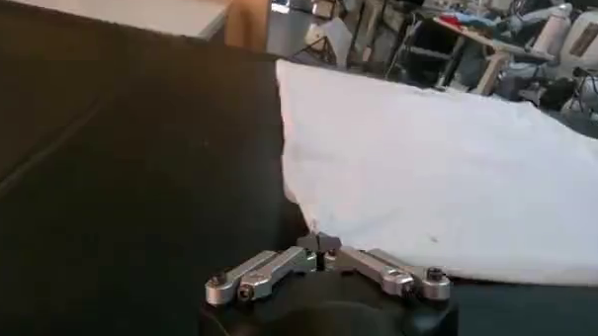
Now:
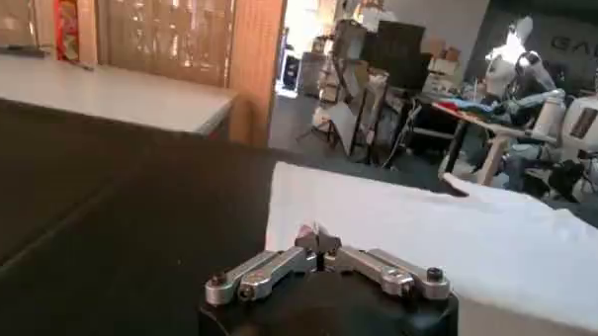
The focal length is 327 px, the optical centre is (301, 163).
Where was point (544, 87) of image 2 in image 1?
[551, 1]
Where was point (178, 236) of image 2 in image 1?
[200, 127]
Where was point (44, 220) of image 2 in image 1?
[73, 111]
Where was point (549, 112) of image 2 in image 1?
[552, 27]
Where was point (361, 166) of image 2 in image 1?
[363, 73]
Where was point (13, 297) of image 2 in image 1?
[69, 169]
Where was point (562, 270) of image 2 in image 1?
[542, 163]
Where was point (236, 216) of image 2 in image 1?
[250, 113]
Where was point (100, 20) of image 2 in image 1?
out of view
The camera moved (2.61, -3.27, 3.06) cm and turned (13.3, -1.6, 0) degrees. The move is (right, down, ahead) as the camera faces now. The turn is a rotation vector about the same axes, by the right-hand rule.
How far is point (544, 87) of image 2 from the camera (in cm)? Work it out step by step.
Same point in image 1: (551, 1)
Lens distortion: small
Without the rotation = (551, 1) rotated by (-13.3, 1.6, 0) degrees = (545, 85)
Disparity in y = 85 - 87 = -2 px, too small to triangulate
Depth by eye ~ 244.1 cm
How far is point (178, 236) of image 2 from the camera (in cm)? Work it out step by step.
Same point in image 1: (200, 127)
Lens distortion: small
Without the rotation = (200, 127) rotated by (-13.3, 1.6, 0) degrees = (210, 203)
Disparity in y = 203 - 236 = -33 px
Pixels from centre = 203 - 163 = 40 px
Depth = (focal length * move down - pixels from centre * move ahead) / disparity = (327 * (-3.27) - 40 * 3.06) / (-33) = (-1069.29 - 122.4) / (-33) = -1191.69 / (-33) = 36.1 cm
